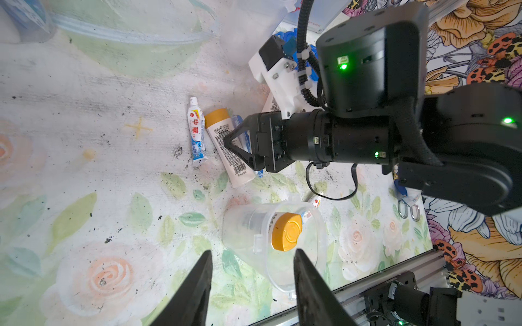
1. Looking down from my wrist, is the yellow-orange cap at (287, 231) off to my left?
No
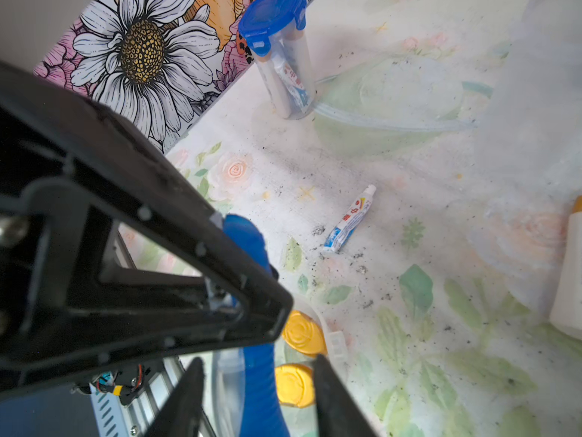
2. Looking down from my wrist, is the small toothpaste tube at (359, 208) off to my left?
No
